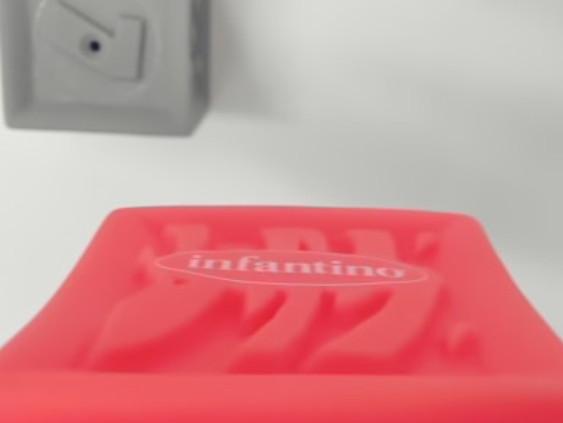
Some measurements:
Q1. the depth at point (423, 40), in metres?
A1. Close to 0.262 m.

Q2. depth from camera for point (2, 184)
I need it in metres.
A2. Looks like 0.283 m.

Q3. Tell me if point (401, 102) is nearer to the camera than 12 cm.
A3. no

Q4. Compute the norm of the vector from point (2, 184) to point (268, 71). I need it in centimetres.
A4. Roughly 10.8 cm.

